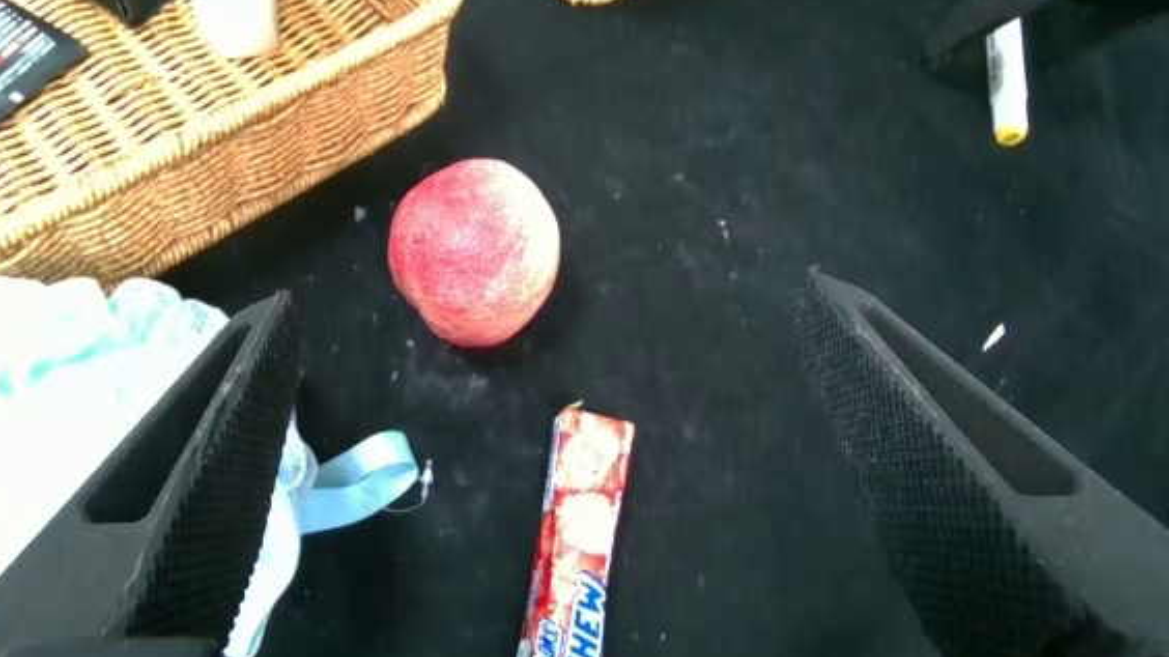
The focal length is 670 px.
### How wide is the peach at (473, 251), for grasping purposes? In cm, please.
6.4 centimeters.

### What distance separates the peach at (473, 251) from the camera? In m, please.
0.233 meters.

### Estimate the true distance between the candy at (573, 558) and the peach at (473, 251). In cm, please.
11.6 centimeters.

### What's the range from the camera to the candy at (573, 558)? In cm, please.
24.3 centimeters.

